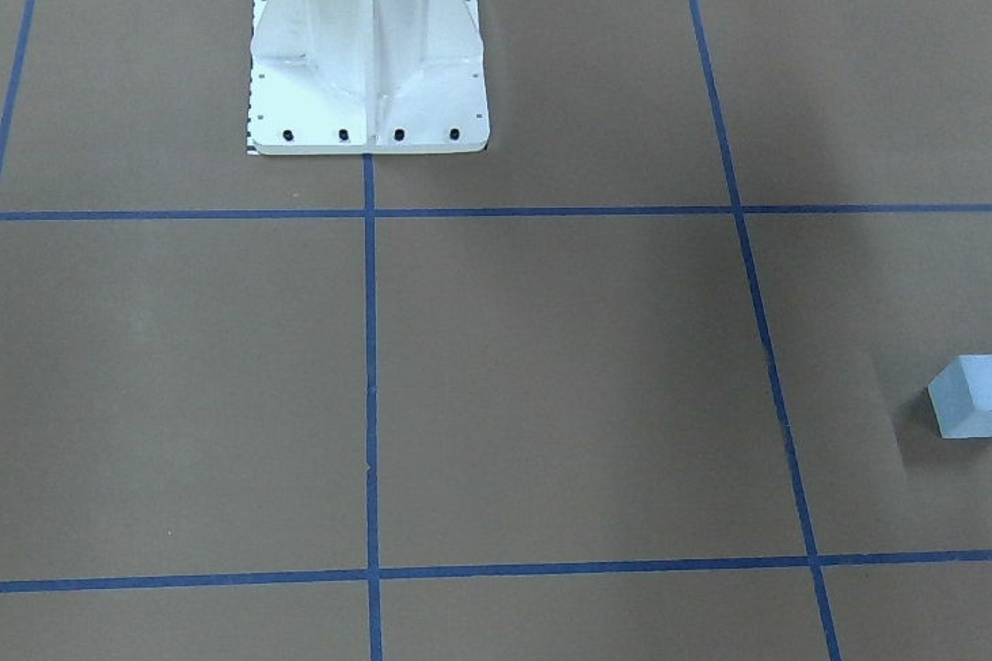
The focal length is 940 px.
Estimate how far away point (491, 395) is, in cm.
91.2
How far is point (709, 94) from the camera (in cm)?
108.6
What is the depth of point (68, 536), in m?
0.836
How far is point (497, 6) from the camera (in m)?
1.127
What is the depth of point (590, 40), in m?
1.120
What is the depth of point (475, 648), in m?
0.811
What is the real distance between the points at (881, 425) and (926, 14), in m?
0.600
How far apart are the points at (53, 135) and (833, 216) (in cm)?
85.5
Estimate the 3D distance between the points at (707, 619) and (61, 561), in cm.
57.2
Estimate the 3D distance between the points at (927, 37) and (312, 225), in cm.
79.4
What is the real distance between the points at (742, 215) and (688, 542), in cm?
39.0
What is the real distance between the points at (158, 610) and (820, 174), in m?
0.844
